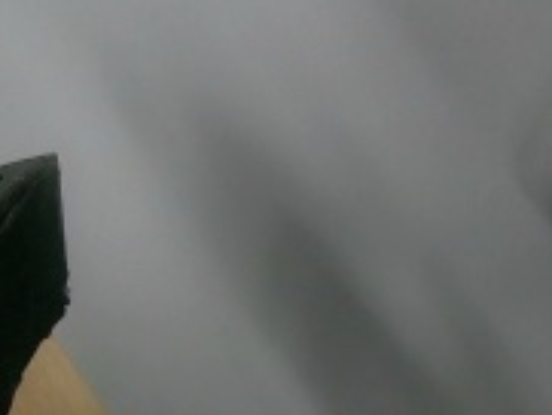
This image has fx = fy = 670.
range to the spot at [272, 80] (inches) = 6.0
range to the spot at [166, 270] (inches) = 6.2
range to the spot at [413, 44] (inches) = 6.0
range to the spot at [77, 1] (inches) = 6.0
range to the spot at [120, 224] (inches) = 6.2
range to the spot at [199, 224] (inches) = 6.2
